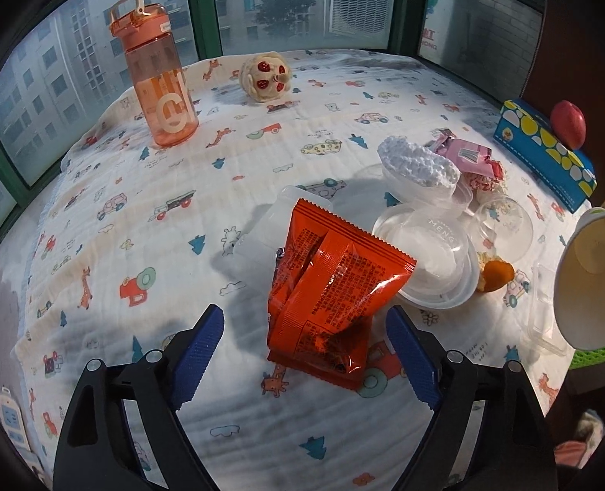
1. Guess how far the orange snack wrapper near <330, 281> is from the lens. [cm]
Maybe 12.9 cm.
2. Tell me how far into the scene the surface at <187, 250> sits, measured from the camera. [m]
0.186 m.
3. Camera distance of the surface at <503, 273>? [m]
The camera is 0.140 m from the surface at <503, 273>.
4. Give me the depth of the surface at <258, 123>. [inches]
Looks like 11.4 in.
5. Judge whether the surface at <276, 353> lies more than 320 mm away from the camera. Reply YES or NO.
NO
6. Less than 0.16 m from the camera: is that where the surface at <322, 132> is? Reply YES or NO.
NO
